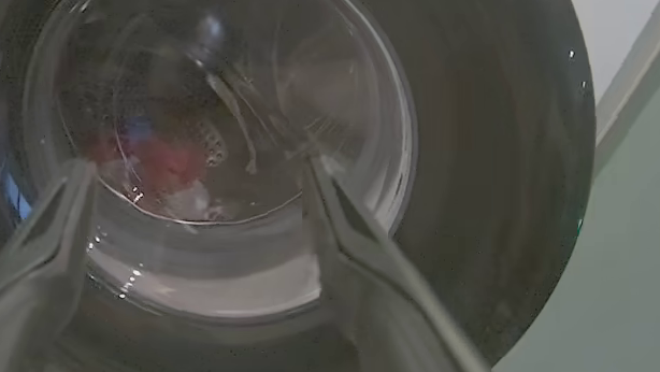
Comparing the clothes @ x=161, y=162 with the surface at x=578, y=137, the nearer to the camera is the surface at x=578, y=137.
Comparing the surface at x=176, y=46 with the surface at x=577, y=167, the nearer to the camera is the surface at x=577, y=167.
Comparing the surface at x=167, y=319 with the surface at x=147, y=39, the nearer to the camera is the surface at x=147, y=39.
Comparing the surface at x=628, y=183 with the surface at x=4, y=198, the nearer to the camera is the surface at x=4, y=198.
